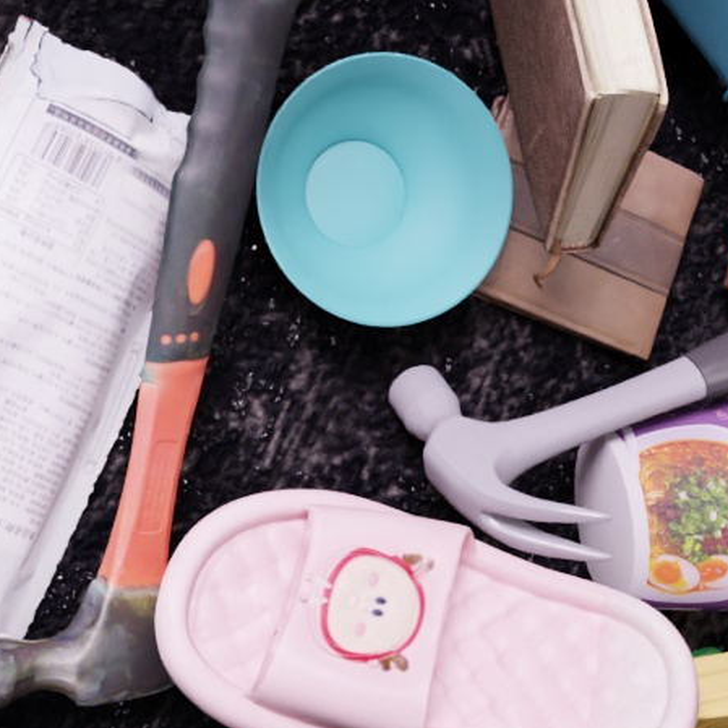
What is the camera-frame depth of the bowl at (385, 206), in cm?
68.1
